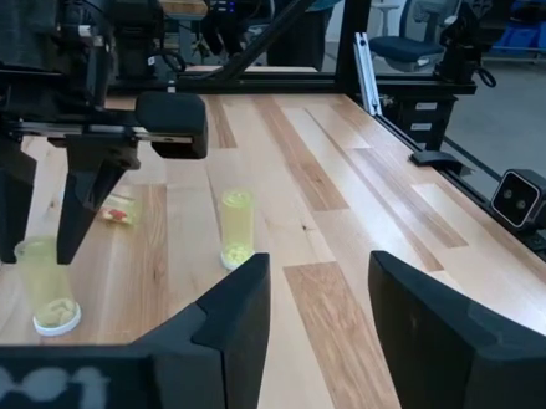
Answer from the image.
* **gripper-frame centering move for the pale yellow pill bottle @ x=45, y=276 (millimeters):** left by 150 and down by 65
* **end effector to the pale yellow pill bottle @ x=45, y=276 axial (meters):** 0.10
